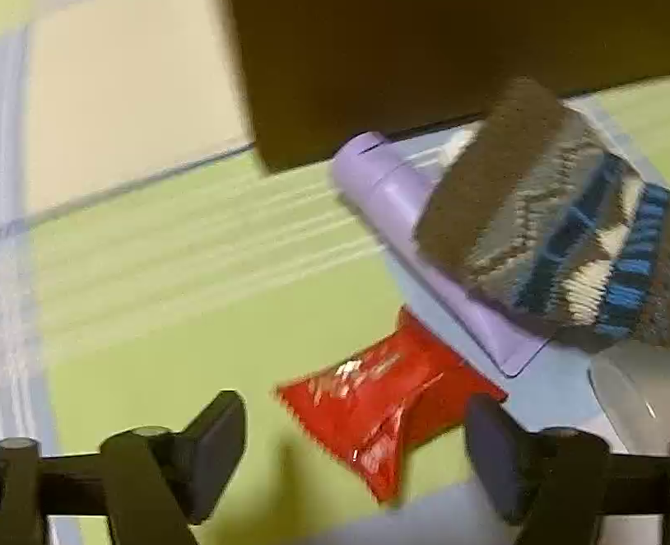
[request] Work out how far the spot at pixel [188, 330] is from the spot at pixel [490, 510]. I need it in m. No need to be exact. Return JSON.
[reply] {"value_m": 0.13}
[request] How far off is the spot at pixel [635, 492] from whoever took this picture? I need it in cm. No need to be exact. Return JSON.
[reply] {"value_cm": 9}
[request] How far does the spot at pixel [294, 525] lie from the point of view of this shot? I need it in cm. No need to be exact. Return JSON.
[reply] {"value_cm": 20}
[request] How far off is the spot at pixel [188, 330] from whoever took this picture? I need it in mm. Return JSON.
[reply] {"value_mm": 236}
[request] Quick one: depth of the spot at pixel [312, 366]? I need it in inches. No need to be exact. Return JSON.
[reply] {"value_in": 9}
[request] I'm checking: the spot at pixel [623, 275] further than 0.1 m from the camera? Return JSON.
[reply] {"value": true}
